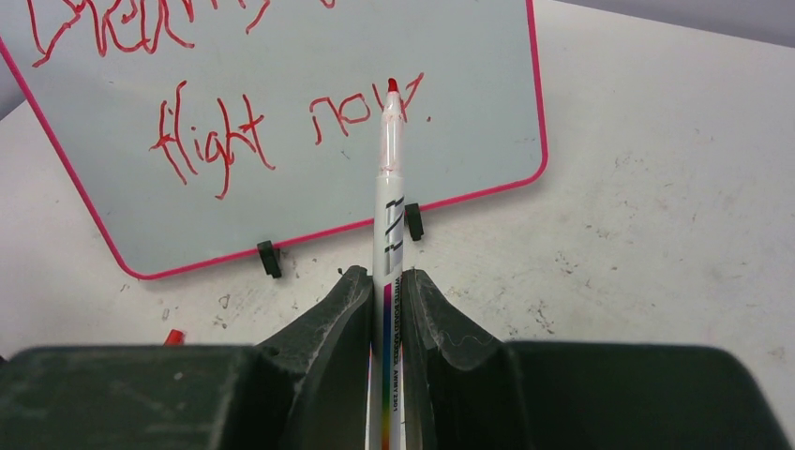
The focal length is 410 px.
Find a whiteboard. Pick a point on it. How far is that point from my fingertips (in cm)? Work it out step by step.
Where the fingertips would meet: pixel (386, 274), depth ~ 14.9 cm
Whiteboard: pixel (205, 98), depth ~ 33.9 cm
Ahead = object depth - fingertip depth = 33.9 - 14.9 = 19.0 cm
Right of the fingertips ~ -15.5 cm
Down from the fingertips ~ -12.4 cm
Total distance = sqrt(ahead**2 + right**2 + down**2) = sqrt(19.0**2 + (-15.5)**2 + (-12.4)**2) = 27.5 cm
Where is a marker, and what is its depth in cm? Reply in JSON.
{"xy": [387, 220], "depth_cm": 13.4}
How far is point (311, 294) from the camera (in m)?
0.389
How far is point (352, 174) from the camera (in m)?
0.373
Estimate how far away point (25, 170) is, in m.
0.514
